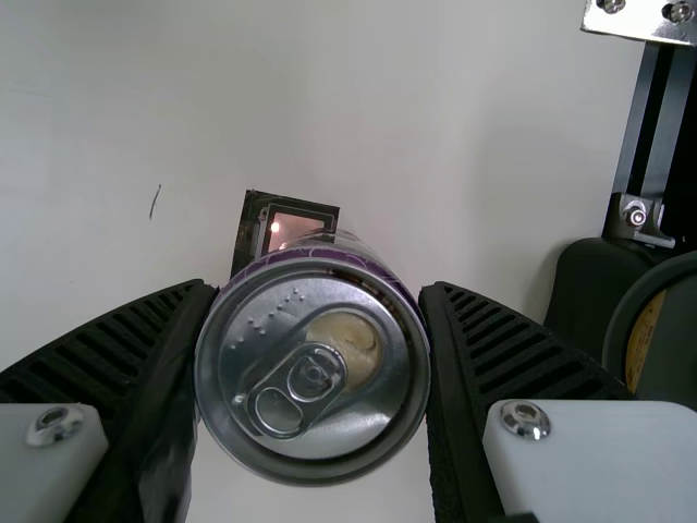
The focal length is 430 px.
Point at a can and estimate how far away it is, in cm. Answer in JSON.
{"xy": [313, 371], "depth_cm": 10.1}
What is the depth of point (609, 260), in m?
0.227
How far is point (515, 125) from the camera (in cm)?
25.8
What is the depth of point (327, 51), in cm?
25.6
